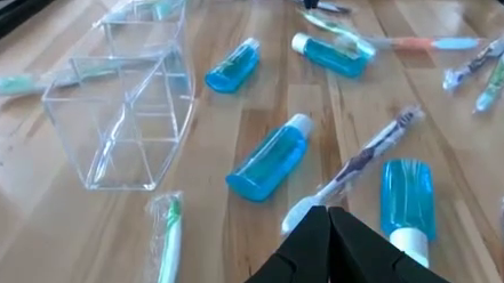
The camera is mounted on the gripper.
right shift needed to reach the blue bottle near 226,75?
no
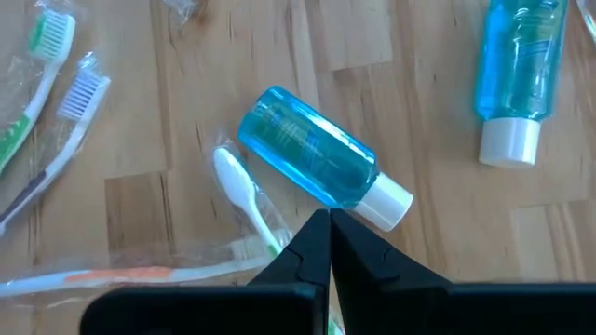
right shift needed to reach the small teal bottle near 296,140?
no
